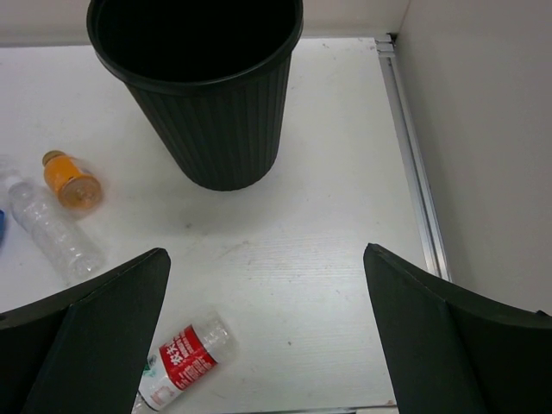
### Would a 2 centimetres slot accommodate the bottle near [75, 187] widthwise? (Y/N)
N.

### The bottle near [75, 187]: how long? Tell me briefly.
Probably 12.0 centimetres.

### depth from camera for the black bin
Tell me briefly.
About 53.9 centimetres.

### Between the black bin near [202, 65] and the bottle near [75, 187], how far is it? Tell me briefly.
Roughly 27.3 centimetres in a straight line.

